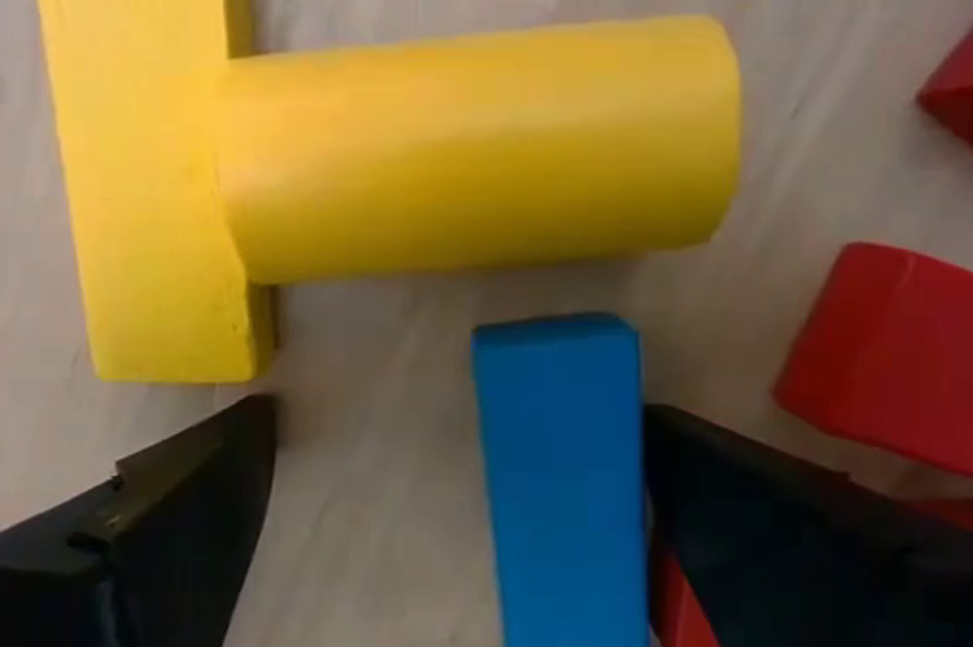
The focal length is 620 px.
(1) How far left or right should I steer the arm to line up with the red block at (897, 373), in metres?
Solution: About 0.058 metres right.
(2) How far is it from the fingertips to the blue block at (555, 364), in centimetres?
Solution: 3.2 centimetres, roughly.
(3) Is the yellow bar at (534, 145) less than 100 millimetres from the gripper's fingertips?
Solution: yes
